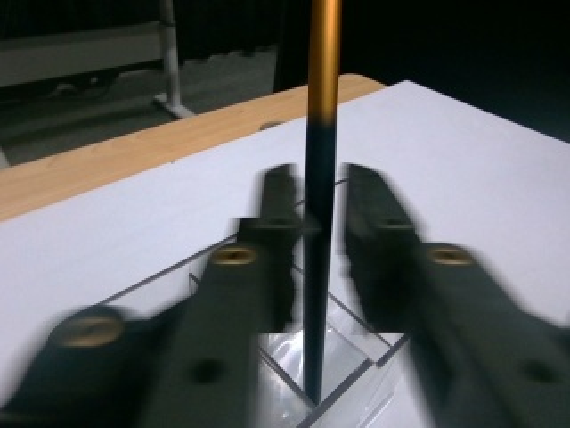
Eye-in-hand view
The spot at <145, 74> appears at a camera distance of 2.148 m.
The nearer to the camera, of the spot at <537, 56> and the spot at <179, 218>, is the spot at <179, 218>.
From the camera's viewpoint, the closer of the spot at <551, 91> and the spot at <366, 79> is the spot at <366, 79>.
